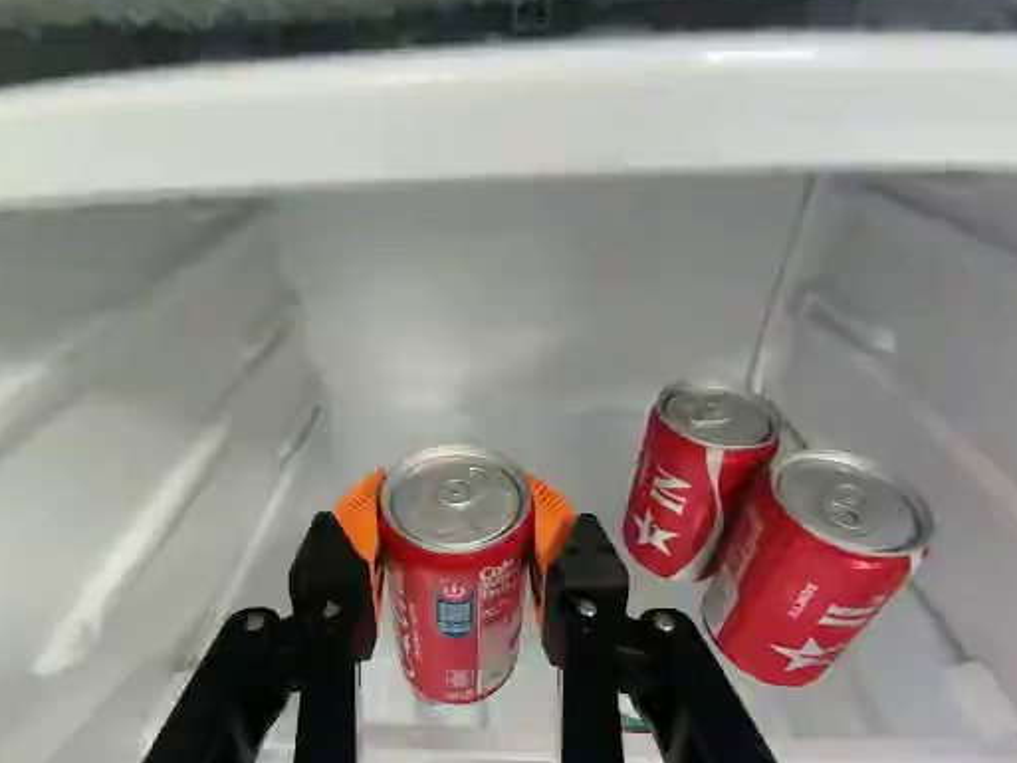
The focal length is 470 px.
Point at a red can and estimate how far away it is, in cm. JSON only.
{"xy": [708, 435], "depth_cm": 21.3}
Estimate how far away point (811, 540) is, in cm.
17.2
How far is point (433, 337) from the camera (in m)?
0.404
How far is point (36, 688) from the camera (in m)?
0.162
